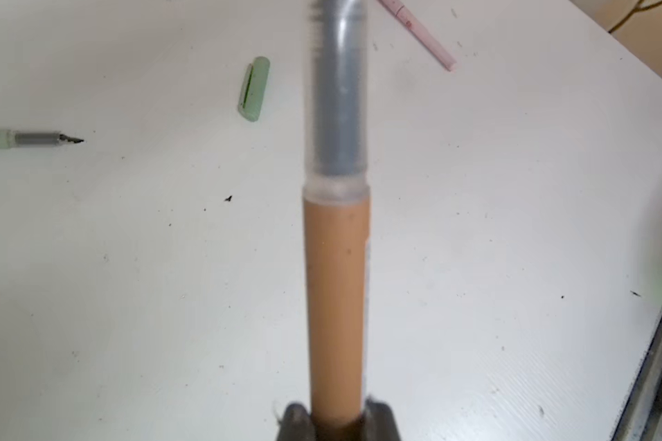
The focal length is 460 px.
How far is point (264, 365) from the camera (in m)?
0.285
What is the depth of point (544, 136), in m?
0.449
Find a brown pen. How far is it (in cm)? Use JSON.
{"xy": [337, 42], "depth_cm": 7.5}
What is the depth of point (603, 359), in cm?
35.0
